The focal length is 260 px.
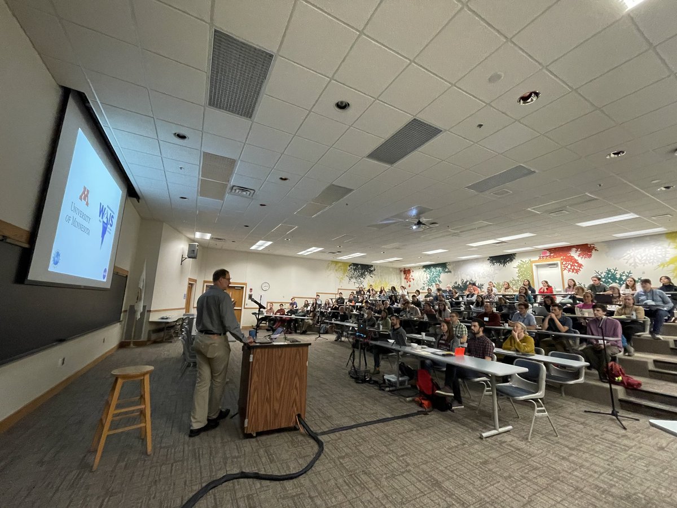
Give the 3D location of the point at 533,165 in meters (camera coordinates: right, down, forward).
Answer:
(3.21, -1.46, 4.36)

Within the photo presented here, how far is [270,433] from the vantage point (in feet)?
9.43

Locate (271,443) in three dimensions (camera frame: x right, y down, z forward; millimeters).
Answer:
(-680, 1910, 2672)

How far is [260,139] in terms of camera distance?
12.5 feet

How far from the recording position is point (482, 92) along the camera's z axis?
288 cm

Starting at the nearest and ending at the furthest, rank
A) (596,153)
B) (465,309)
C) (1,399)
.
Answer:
(1,399)
(596,153)
(465,309)

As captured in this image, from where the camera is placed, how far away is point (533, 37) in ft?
7.50

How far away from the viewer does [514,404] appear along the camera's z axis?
399cm

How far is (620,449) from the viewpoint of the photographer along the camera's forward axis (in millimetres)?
2689

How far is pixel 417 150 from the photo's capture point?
4.01 meters

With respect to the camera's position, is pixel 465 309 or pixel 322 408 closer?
pixel 322 408

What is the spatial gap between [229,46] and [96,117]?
245 cm

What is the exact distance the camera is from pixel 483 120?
333 centimetres

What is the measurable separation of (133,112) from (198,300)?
2546 mm

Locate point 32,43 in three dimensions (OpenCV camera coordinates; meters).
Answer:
(-2.84, -1.95, 2.46)

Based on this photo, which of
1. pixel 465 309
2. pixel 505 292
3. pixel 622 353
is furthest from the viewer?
pixel 505 292

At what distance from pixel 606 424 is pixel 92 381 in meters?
7.33

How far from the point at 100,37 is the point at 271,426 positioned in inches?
160

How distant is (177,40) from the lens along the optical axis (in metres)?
2.38

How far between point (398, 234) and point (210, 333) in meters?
7.25

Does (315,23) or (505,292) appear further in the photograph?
(505,292)

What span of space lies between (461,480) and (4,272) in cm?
440

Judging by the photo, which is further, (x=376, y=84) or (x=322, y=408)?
(x=322, y=408)
